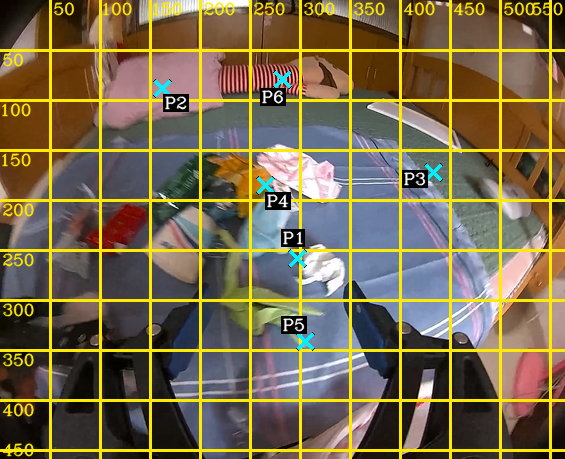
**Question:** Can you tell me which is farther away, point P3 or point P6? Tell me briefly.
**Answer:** point P6

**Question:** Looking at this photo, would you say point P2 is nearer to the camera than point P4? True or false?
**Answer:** false

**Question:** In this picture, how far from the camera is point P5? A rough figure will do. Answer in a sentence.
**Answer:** Its depth is about 0.21 meters.

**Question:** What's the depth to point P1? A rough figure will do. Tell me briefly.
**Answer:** Looks like 0.29 meters.

